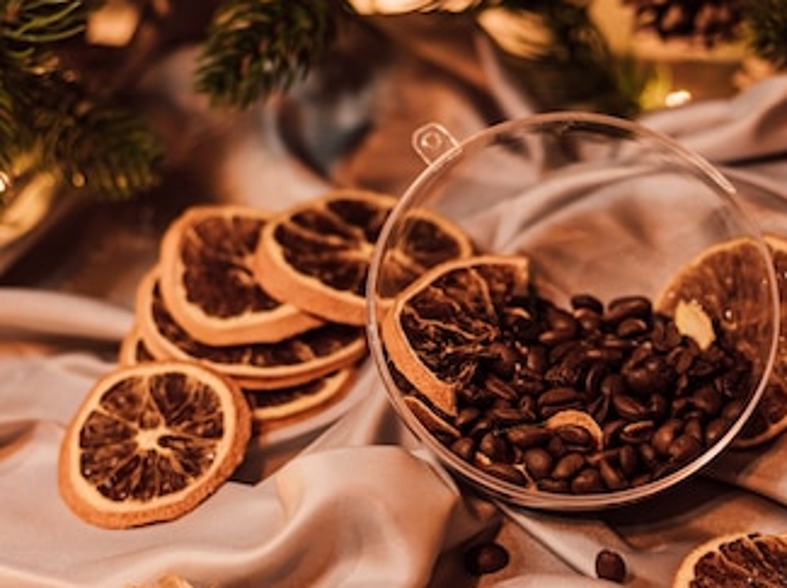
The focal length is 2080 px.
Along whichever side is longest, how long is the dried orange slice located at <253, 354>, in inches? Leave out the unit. 2.3
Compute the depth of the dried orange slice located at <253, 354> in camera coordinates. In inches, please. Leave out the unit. 22.1
